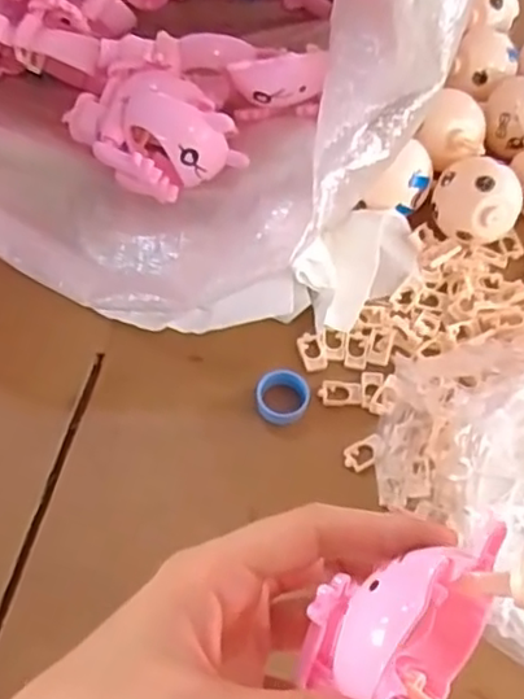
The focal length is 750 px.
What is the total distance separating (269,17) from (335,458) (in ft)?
1.161

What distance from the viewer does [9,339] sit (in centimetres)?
40.6

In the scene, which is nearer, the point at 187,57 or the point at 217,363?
the point at 217,363

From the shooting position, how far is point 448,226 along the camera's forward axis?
431mm

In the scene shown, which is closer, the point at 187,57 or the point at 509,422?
the point at 509,422

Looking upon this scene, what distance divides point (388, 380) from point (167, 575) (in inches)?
7.71

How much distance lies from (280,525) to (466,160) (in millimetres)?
274

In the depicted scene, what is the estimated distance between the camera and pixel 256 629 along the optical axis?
252 mm

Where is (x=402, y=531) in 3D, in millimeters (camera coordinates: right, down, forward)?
(44, 57, 235)

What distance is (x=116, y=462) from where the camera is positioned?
372 millimetres

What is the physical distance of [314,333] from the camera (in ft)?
1.343

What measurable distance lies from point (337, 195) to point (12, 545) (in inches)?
8.83

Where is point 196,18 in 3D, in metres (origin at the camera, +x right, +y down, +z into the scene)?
(-0.047, -0.236, 0.539)

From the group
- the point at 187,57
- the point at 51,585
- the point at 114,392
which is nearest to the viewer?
the point at 51,585

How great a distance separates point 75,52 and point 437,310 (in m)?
0.272

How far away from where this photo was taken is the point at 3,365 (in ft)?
1.309

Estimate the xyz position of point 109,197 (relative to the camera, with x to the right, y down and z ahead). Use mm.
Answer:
(-85, -85, 419)

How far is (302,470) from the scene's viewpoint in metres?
0.374

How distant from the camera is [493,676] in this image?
330mm

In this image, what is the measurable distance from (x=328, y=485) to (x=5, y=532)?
157 millimetres

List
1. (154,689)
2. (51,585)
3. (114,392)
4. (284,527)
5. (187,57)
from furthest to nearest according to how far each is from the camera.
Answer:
(187,57)
(114,392)
(51,585)
(284,527)
(154,689)

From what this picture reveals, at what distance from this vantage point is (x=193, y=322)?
398mm

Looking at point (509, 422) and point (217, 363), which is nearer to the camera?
point (509, 422)
